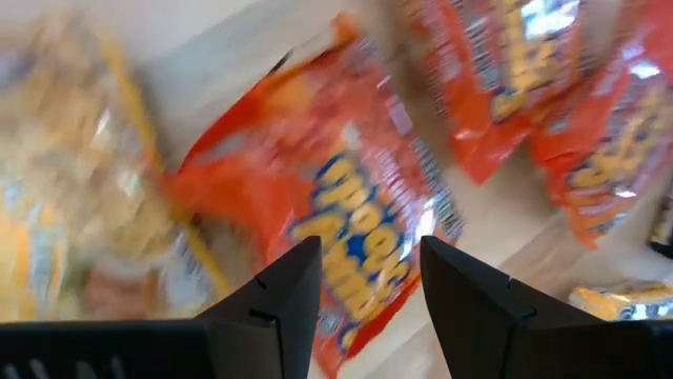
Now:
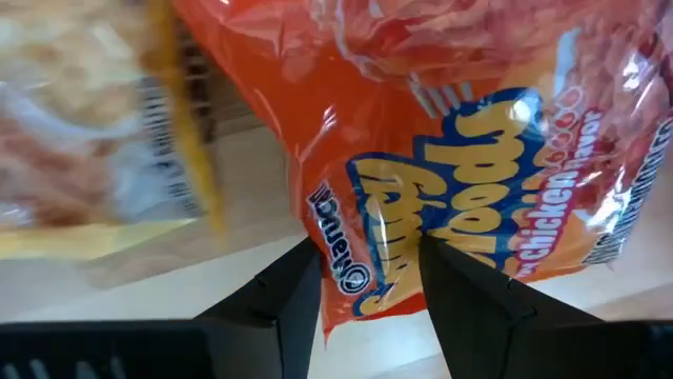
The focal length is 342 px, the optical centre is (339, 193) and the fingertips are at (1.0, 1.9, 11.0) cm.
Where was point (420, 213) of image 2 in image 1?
[350, 252]
